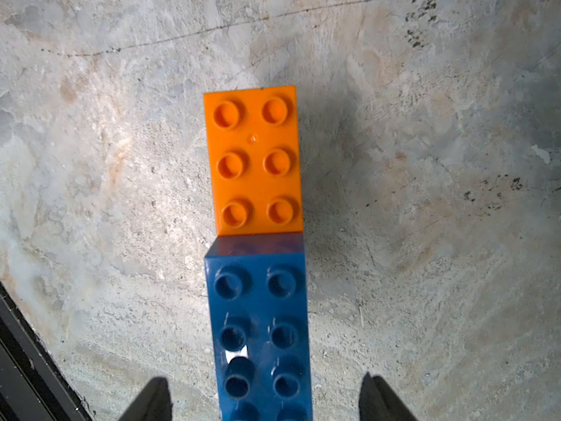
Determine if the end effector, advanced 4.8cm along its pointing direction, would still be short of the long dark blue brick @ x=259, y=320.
no
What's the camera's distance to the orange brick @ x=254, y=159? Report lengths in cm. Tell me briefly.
About 12.0cm from the camera.
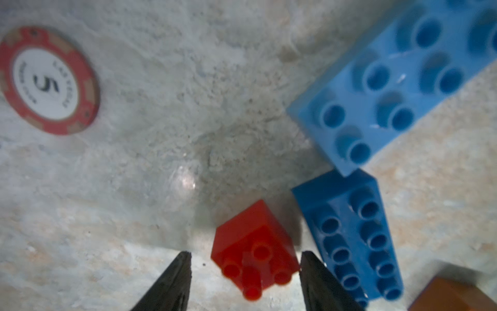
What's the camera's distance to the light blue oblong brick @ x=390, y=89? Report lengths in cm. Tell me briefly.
About 5.8cm from the camera.
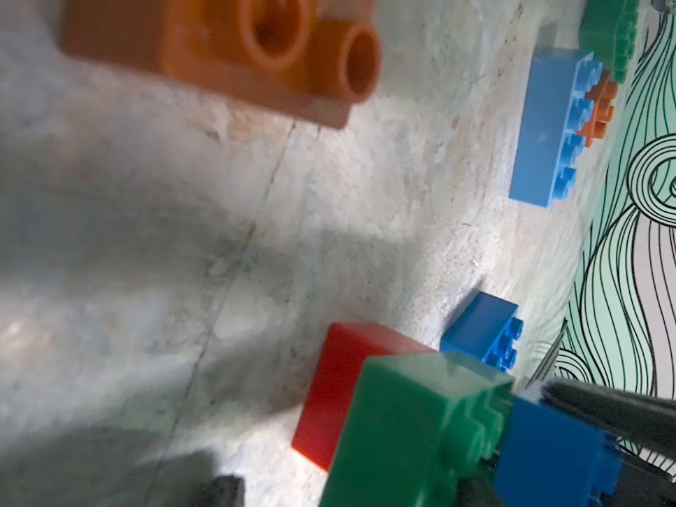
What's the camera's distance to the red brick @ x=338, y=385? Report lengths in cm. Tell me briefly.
About 11.7cm from the camera.
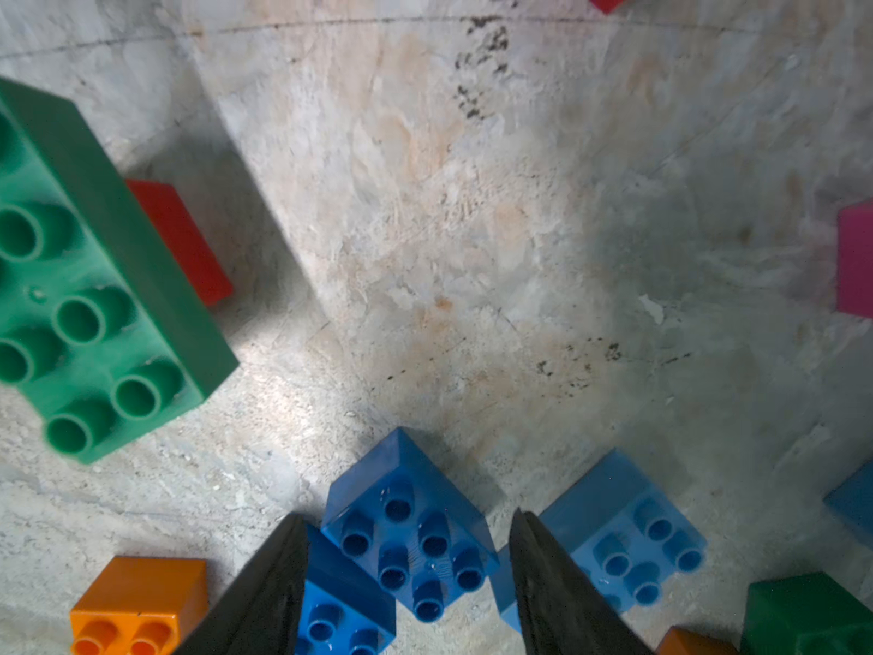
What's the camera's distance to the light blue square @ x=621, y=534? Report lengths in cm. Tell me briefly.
About 11.6cm from the camera.
